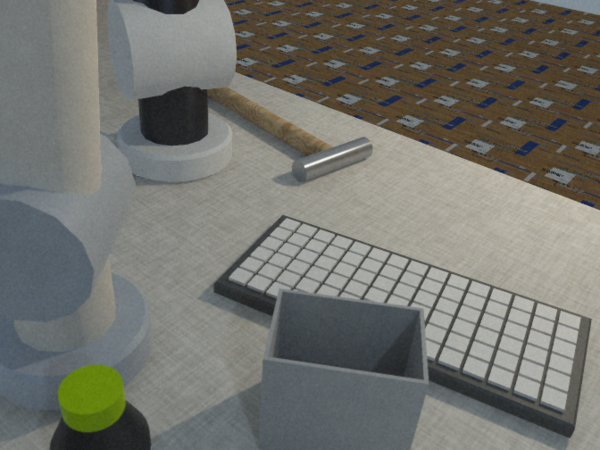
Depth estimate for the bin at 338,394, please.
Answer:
~0.373 meters
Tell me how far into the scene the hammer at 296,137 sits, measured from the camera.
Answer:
~0.764 meters
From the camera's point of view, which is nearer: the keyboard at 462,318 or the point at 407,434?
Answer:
the point at 407,434
